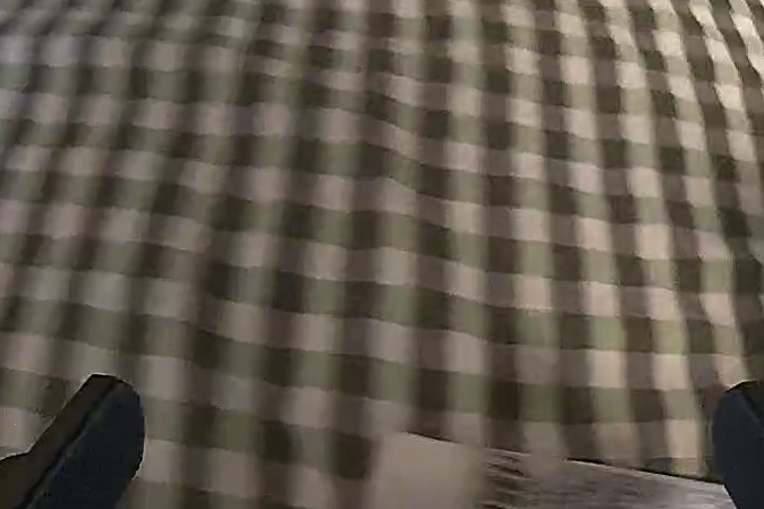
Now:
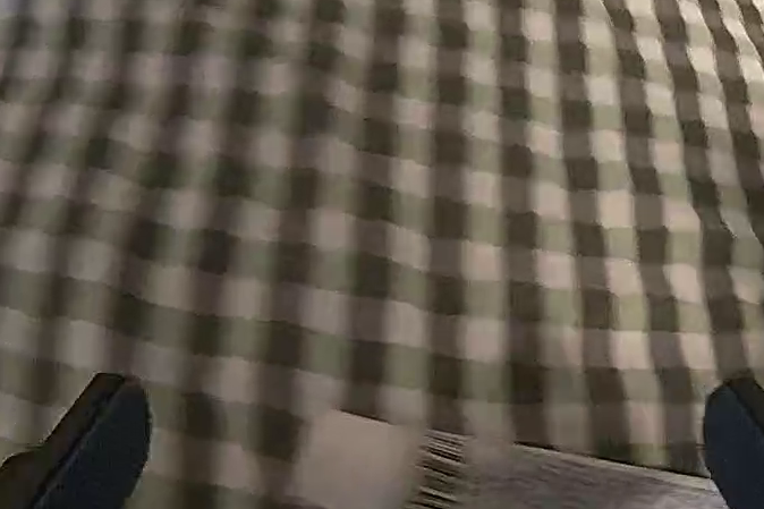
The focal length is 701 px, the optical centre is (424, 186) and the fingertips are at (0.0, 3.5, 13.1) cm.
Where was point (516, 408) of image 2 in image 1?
[568, 427]
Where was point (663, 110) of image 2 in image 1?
[695, 146]
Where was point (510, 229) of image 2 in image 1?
[558, 263]
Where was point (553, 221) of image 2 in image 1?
[597, 254]
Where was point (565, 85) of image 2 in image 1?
[603, 125]
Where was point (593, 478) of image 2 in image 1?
[639, 489]
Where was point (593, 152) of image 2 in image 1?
[631, 188]
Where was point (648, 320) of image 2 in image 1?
[687, 343]
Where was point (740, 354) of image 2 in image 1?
out of view
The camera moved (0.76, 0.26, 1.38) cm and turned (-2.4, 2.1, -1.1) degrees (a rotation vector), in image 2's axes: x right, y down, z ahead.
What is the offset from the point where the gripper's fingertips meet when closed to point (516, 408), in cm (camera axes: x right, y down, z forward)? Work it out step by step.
Same point in image 1: (568, 427)
Lens distortion: too large to triangulate
Depth by eye: about 15.3 cm
Right of the camera: about 2.1 cm
Down from the camera: about 5.1 cm
From the fingertips = (right, down, depth) - fingertips = (2.1, 5.1, 15.3) - (0.0, 3.5, 13.1) = (2.1, 1.6, 2.2) cm
Would the fingertips close on that exact spot? no
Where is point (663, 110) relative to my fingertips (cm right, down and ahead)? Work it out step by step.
Same point in image 1: (695, 146)
Lens distortion: too large to triangulate
Depth by eye: about 20.6 cm
Right of the camera: about 7.4 cm
Down from the camera: about -2.3 cm
From the fingertips = (right, down, depth) - fingertips = (7.4, -2.3, 20.6) - (0.0, 3.5, 13.1) = (7.4, -5.8, 7.5) cm
Would the fingertips close on that exact spot? no
